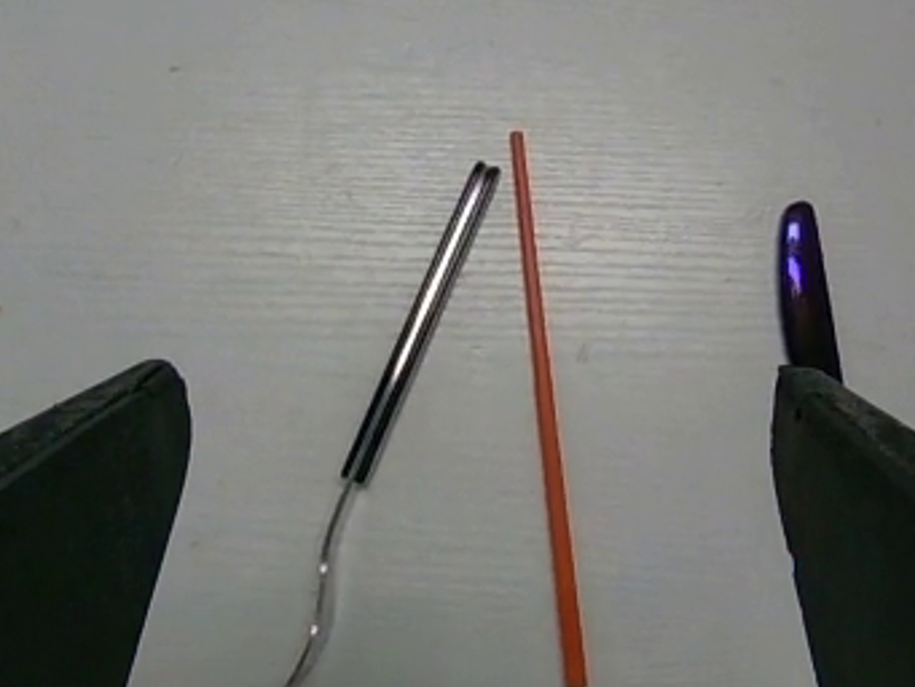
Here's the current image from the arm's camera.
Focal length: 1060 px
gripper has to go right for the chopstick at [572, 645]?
Yes.
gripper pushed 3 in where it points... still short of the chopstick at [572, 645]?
No.
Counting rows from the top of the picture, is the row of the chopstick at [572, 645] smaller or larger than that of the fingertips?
Larger.
